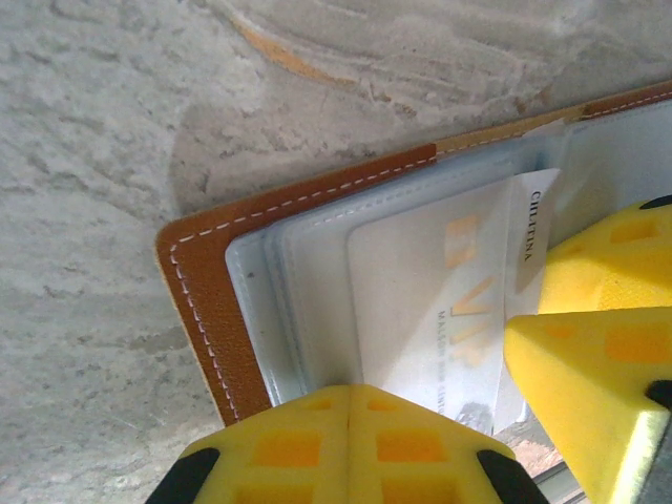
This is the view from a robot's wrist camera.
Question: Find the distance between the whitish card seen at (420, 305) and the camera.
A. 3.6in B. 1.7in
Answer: A.

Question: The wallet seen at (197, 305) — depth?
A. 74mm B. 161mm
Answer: A.

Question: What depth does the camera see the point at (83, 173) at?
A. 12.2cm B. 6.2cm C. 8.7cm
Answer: B.

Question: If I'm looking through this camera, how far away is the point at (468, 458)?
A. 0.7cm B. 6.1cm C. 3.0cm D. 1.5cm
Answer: B.

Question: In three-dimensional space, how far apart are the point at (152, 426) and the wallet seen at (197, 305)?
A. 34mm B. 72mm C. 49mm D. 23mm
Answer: A.

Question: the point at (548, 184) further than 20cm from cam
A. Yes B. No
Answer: B.

